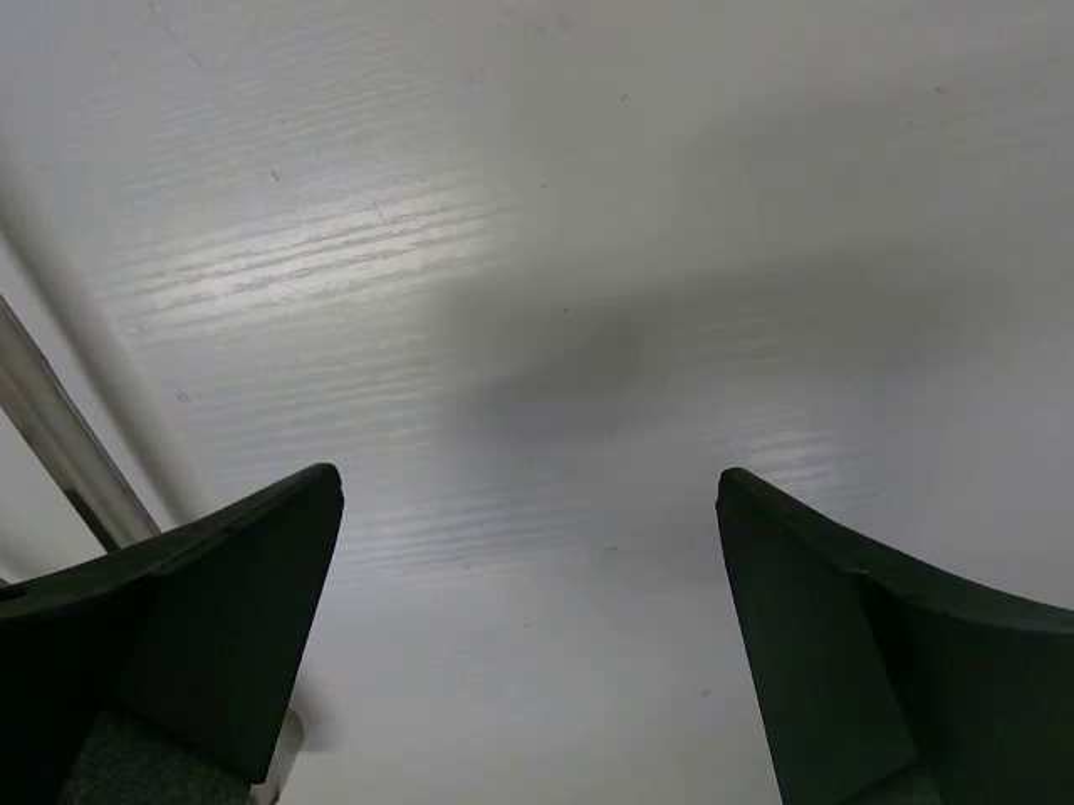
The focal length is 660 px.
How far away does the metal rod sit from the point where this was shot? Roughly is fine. About 18 cm
